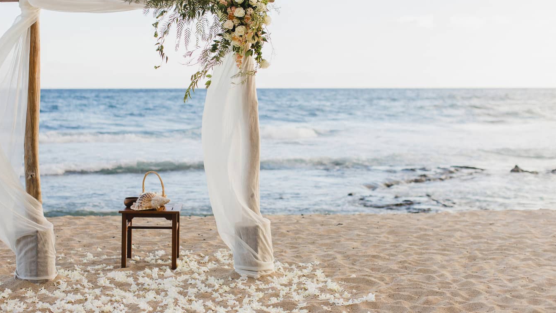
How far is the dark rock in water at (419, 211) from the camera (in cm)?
707.0
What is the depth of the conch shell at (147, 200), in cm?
380.3
